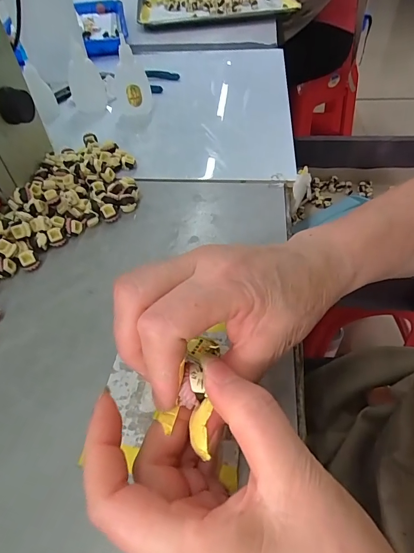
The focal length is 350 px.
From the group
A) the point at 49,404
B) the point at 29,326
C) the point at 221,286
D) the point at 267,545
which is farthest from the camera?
the point at 29,326

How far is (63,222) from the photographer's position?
329 mm

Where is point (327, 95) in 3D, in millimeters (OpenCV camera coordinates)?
(429, -643, 1264)

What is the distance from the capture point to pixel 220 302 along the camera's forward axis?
154 mm

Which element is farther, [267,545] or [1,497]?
[1,497]

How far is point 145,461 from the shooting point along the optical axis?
15.9cm

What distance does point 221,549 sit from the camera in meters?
0.120

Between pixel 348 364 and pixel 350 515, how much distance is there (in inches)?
9.88

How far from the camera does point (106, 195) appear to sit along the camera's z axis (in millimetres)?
348

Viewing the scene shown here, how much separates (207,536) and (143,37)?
2.721ft

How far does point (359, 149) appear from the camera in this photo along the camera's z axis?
0.793 m

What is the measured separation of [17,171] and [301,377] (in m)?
0.335

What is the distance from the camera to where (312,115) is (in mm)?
1429

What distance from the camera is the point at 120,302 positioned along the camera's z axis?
6.23 inches

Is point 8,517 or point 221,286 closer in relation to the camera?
point 221,286

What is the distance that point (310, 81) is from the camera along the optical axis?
1184 millimetres

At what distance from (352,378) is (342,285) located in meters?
0.192

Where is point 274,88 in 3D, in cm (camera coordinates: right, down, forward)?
(10.7, -29.6, 55.9)

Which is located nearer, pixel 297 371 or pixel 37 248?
pixel 297 371

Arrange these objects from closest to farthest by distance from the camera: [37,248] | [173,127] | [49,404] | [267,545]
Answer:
[267,545]
[49,404]
[37,248]
[173,127]

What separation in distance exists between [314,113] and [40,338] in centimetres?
145.1

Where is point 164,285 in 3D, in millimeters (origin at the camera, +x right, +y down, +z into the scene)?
(-19, 4, 160)

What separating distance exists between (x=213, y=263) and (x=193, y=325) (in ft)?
0.104
